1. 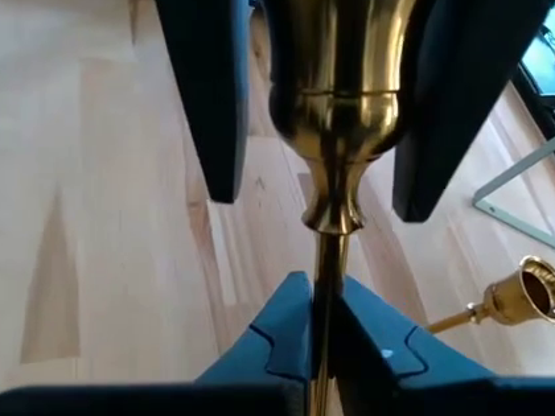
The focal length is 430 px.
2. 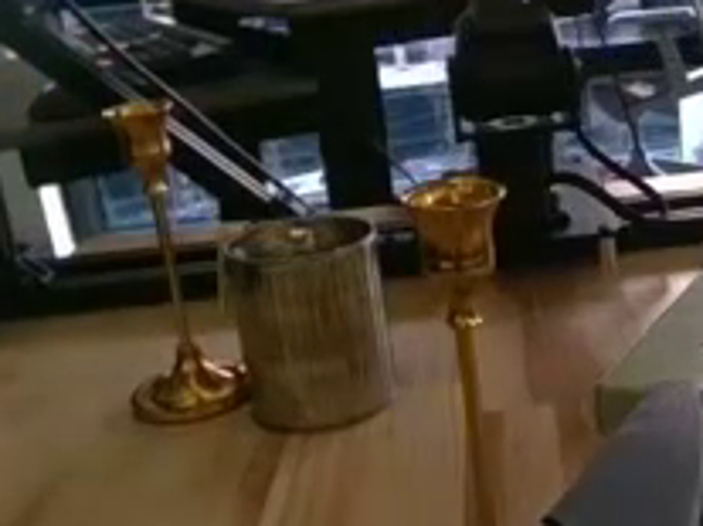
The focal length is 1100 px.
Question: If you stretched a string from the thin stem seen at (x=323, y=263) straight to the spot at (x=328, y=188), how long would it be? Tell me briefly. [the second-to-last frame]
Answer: Around 1.7 centimeters.

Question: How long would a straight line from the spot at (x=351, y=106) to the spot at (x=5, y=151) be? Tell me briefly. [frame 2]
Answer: 50.2 centimeters or so.

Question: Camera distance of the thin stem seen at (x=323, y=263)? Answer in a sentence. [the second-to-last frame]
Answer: I'd say 9.0 centimeters.

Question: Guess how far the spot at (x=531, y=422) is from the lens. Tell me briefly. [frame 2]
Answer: Somewhere near 54.2 centimeters.

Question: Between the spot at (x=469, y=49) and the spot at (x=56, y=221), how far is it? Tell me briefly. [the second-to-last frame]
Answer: ~28.4 centimeters

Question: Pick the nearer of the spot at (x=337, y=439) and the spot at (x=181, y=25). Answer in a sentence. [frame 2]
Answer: The spot at (x=337, y=439) is closer to the camera.

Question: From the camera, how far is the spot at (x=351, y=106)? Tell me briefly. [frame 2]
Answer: Looks like 126.6 centimeters.

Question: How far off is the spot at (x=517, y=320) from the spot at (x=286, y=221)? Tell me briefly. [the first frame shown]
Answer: Best guess: 18.9 centimeters.

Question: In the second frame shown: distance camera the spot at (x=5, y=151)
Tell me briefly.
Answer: Close to 83.4 centimeters.

